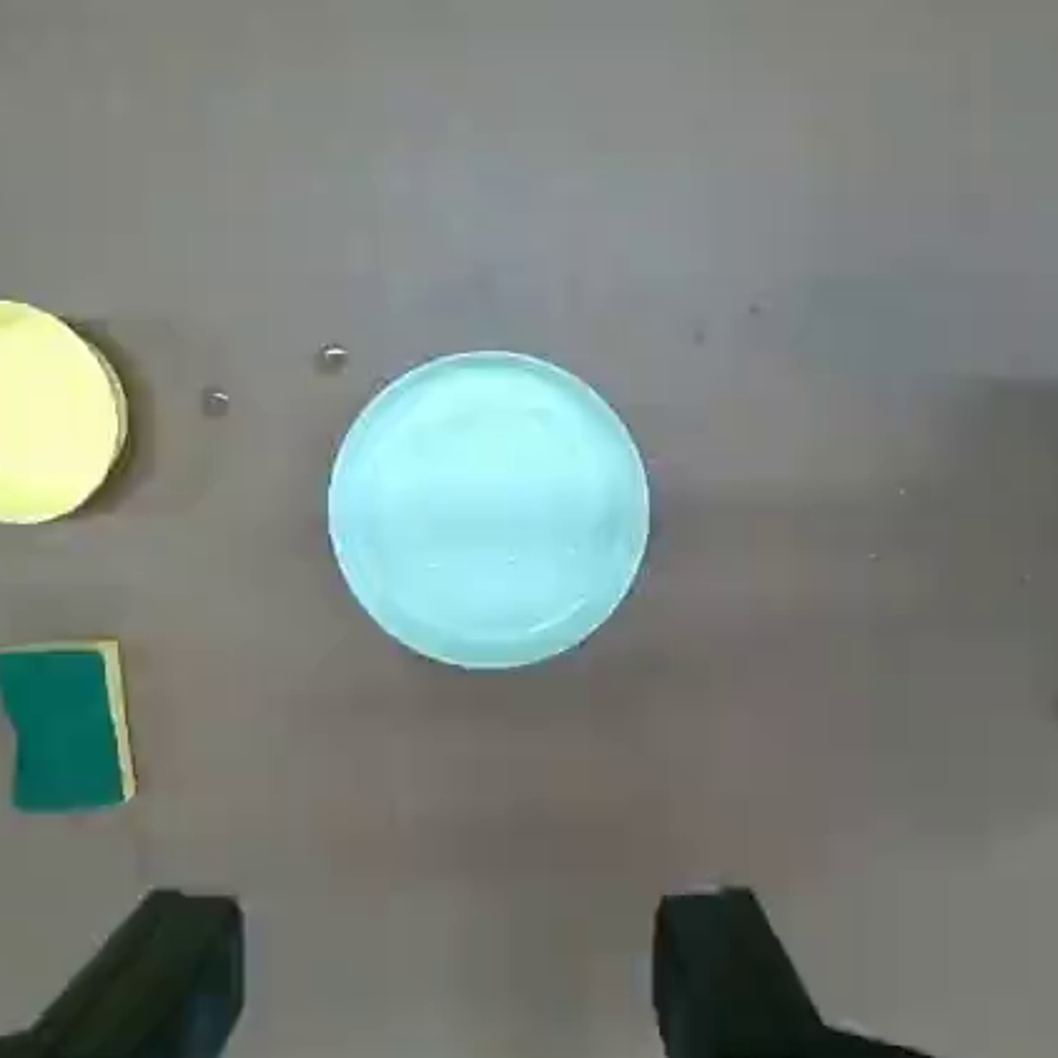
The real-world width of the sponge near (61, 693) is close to 66 mm.
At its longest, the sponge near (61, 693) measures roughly 107 mm.
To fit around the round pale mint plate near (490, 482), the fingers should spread 183 mm.
